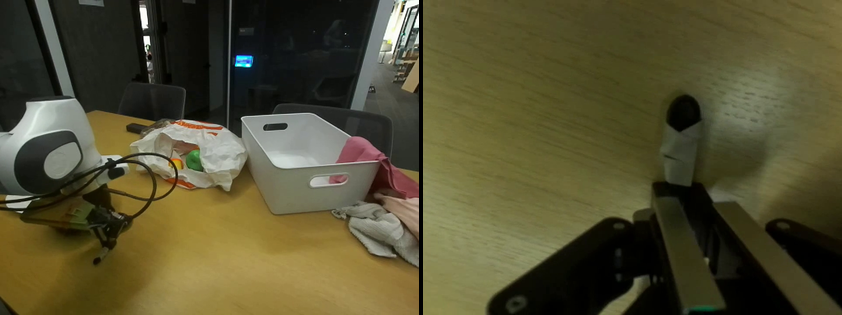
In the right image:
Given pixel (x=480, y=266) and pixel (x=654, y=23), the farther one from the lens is pixel (x=480, y=266).
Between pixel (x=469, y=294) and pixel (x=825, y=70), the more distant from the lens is pixel (x=469, y=294).
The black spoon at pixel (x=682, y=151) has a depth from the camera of 6 in.
